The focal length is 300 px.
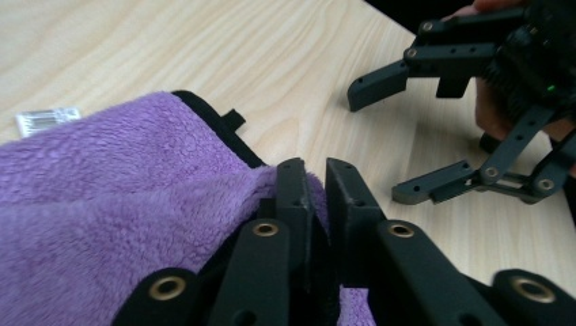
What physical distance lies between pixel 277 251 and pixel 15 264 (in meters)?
0.082

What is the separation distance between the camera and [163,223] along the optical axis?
0.083 meters

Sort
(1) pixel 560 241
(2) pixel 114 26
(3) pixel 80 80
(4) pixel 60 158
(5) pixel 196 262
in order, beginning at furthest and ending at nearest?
1. (1) pixel 560 241
2. (2) pixel 114 26
3. (3) pixel 80 80
4. (4) pixel 60 158
5. (5) pixel 196 262

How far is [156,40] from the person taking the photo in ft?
0.579

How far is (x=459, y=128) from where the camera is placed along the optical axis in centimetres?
25.2

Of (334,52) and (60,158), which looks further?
(334,52)

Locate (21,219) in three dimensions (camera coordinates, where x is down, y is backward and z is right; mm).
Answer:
(17, -91, -83)

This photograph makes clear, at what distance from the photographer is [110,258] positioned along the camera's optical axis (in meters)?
0.076

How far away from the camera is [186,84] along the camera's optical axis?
167 millimetres

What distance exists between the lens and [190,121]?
0.136m

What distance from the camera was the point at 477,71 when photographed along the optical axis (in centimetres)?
17.7

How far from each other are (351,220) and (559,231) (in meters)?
0.245

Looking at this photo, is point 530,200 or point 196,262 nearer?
point 196,262

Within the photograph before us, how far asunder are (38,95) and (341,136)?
6.25 inches

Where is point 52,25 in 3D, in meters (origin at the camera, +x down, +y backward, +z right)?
(-0.073, -0.154, -0.124)

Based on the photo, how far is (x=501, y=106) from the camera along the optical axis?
18.7 centimetres

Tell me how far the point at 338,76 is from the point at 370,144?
6.3cm

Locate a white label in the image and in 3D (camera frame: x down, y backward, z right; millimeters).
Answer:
[45, 118], at (-19, -125, -104)
